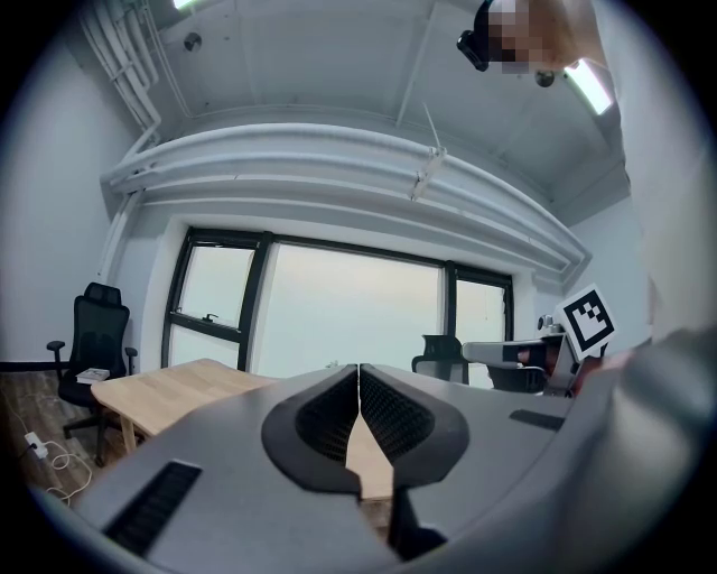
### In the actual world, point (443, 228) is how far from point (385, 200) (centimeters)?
52.2

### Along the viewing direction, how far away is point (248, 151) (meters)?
0.781

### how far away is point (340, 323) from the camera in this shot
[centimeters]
134.3

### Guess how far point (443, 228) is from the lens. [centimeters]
125.1

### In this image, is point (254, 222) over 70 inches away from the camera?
No.

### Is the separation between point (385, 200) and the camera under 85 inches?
Yes.

